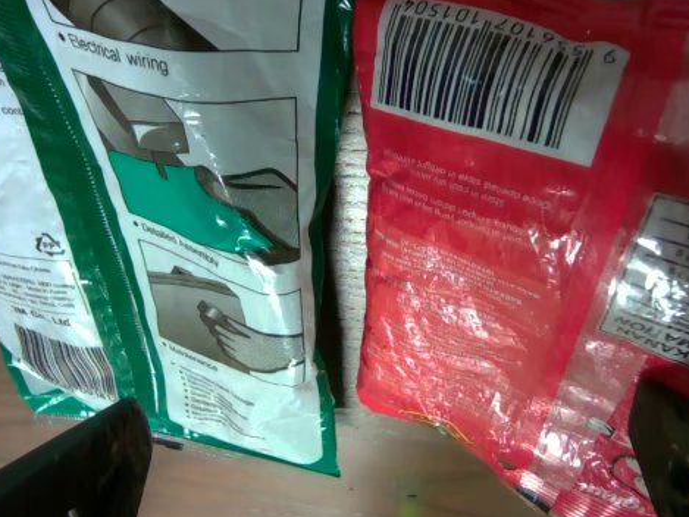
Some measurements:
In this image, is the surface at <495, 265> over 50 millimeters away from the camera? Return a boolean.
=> true
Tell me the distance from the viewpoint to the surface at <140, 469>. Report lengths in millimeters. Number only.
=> 91
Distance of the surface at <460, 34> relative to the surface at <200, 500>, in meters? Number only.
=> 0.288
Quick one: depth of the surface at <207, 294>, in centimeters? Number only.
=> 13.2
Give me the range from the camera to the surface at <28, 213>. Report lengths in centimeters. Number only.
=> 13.5
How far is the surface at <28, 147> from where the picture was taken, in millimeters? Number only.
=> 120
